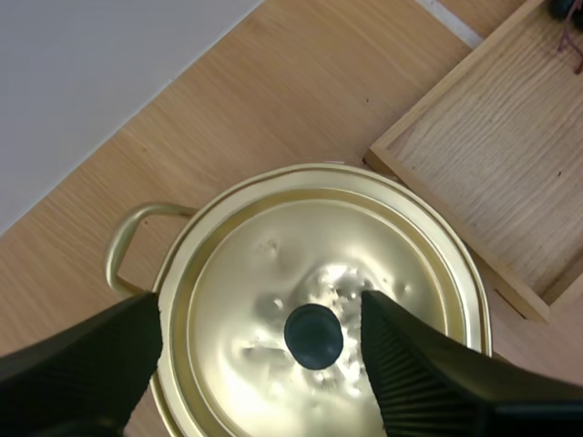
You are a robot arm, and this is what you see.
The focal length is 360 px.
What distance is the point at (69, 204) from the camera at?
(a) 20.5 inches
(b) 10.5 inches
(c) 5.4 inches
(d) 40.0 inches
(b) 10.5 inches
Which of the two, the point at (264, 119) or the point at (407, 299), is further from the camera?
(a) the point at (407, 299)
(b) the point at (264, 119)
(b) the point at (264, 119)
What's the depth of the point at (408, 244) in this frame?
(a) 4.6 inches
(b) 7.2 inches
(b) 7.2 inches
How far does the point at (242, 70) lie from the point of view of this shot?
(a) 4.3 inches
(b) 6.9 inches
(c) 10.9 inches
(c) 10.9 inches
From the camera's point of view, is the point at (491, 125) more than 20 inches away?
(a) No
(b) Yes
(a) No
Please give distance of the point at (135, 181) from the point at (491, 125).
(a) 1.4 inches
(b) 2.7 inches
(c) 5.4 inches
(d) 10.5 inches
(d) 10.5 inches
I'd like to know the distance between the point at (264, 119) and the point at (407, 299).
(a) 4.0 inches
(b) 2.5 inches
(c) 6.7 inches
(c) 6.7 inches
